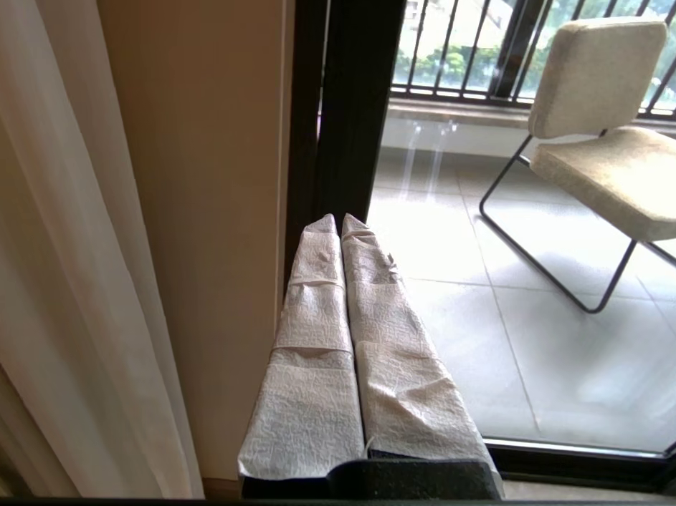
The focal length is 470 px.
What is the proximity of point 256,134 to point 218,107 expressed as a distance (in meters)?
0.045

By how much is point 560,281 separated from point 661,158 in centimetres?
56.2

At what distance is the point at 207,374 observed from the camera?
0.710 m

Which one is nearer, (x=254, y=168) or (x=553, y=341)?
(x=254, y=168)

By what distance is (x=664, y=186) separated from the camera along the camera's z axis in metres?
1.579

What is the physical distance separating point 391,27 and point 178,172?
0.912 ft

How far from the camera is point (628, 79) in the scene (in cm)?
177.6

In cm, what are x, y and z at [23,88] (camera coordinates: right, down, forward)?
(-19.2, -10.1, 27.3)

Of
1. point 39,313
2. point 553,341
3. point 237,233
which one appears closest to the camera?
point 39,313

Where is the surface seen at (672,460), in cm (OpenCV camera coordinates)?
(79.2, 49.6, 117.0)

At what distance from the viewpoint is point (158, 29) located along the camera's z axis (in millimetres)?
393

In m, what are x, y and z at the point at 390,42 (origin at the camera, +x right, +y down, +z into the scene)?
(0.057, -0.233, 0.531)

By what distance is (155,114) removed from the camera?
1.438ft

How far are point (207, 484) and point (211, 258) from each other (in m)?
0.671

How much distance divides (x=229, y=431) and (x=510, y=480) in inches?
28.93

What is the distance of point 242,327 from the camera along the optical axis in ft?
2.094

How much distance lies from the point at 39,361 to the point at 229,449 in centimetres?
56.0

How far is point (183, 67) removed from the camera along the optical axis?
0.413 m

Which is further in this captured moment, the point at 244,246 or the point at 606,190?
the point at 606,190

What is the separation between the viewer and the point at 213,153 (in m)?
0.467

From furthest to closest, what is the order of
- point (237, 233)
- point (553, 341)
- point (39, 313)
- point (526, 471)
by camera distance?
point (553, 341)
point (526, 471)
point (237, 233)
point (39, 313)

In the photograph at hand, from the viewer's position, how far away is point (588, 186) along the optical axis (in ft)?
5.170

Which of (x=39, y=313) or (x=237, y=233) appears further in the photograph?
(x=237, y=233)
